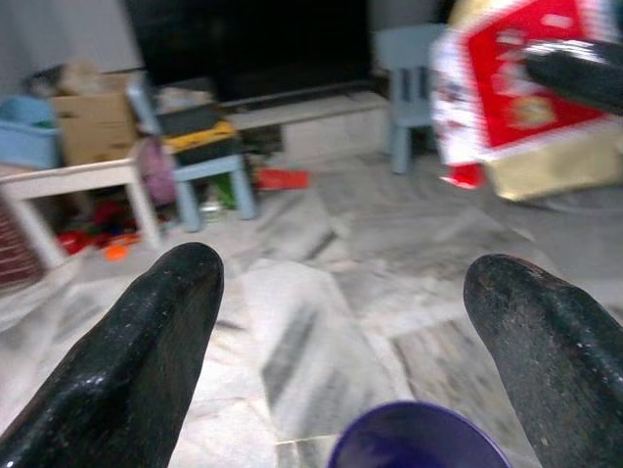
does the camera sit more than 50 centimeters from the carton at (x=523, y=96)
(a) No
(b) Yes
(a)
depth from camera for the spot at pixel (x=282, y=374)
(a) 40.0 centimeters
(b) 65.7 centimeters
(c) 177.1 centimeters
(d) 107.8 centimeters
(d)
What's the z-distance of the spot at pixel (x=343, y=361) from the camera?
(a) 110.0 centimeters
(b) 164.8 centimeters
(a)
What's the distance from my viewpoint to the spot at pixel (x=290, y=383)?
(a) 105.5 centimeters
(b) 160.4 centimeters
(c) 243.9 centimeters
(a)
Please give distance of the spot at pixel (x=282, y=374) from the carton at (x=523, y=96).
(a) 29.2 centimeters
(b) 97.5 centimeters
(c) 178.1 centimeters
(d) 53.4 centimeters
(b)
